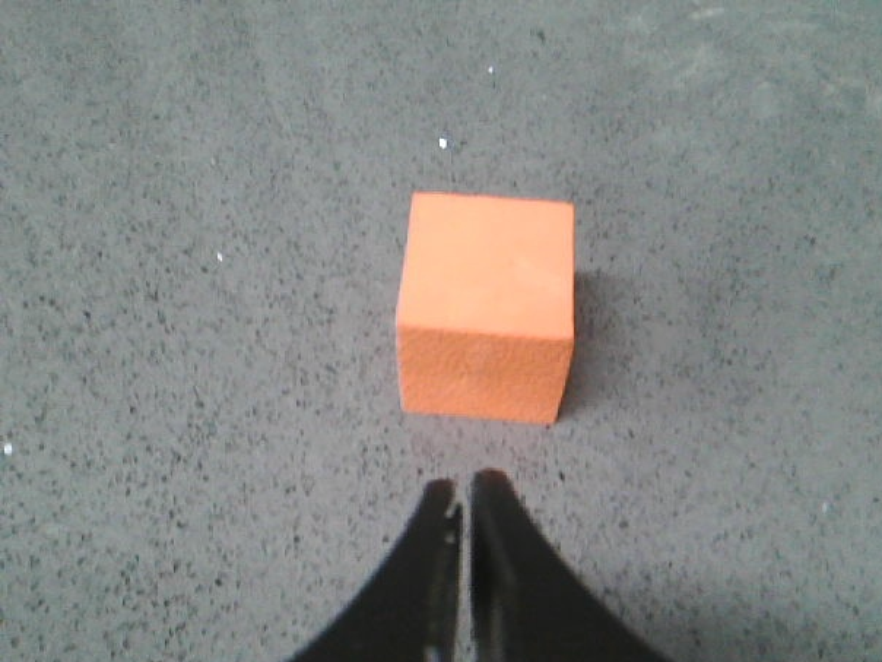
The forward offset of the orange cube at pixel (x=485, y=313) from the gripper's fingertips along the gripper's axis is 12 cm.
